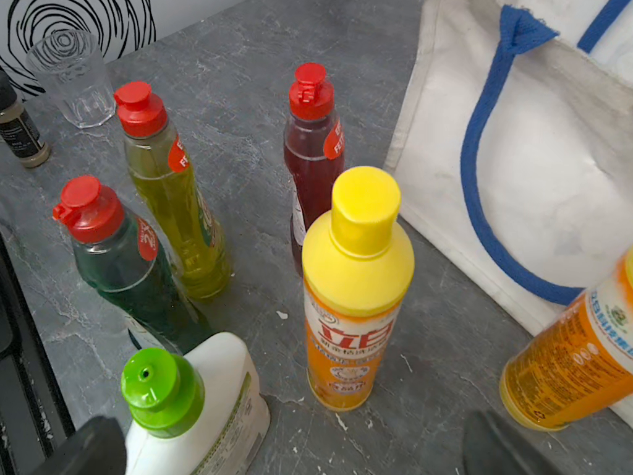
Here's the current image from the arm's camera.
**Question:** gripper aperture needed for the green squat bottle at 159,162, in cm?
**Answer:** around 3.8 cm

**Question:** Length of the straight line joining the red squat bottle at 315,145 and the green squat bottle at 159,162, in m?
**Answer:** around 0.109 m

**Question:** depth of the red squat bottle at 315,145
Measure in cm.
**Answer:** around 28.7 cm

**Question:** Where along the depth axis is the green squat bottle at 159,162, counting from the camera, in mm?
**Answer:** around 288 mm

